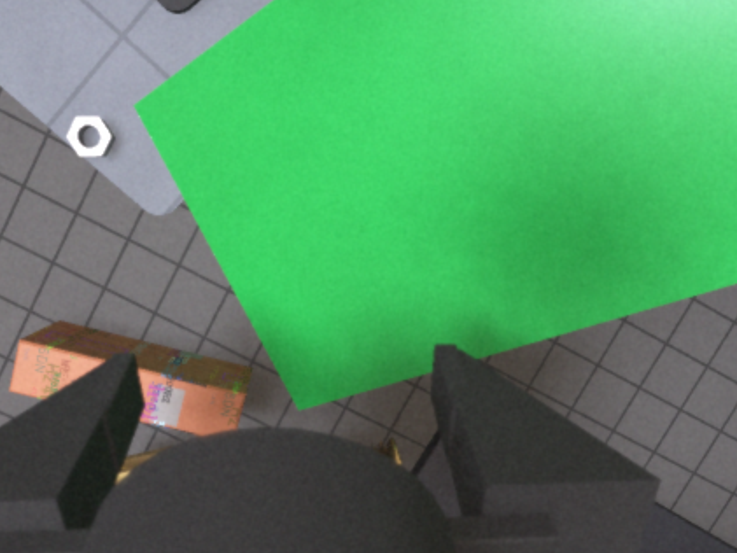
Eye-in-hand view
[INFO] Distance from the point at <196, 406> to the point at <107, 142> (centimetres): 10
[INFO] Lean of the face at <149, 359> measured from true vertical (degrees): 0
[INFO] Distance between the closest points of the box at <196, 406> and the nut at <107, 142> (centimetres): 6
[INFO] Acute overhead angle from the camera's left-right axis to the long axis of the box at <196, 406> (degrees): 16
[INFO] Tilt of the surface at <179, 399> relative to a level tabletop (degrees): 0
